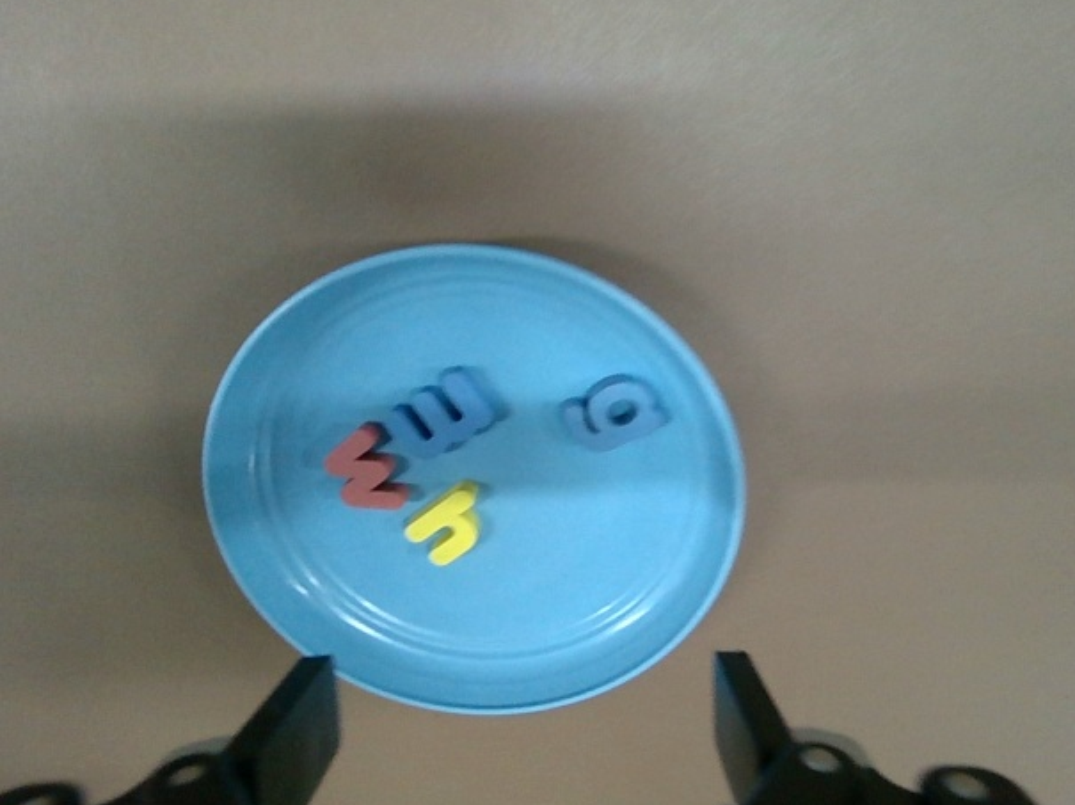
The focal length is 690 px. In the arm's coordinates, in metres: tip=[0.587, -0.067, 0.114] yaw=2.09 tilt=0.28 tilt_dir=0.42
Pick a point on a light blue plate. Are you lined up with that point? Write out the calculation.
Light blue plate: at (601, 557)
Going straight down, the gripper lands at: (548, 461)
Error right in the image ~ 0.020 m
Error up in the image ~ -0.043 m
Image right, in the arm's axes = (cos(yaw), sin(yaw)) = (cos(2.09), sin(2.09)) = (-0.496, 0.868)
Image up, in the arm's axes = (-sin(yaw), cos(yaw)) = (-0.868, -0.496)
Move = error right * image right + error up * image up = 0.020 * (-0.496, 0.868) + (-0.043) * (-0.868, -0.496) = (0.027, 0.039) m
New position = tip + move = (0.587, -0.067) + (0.027, 0.039) = (0.614, -0.028) m
Length of the move = sqrt(0.027**2 + 0.039**2) = 0.047 m
Lined up (within 0.02 m)? 0.047 >= 0.02, so no
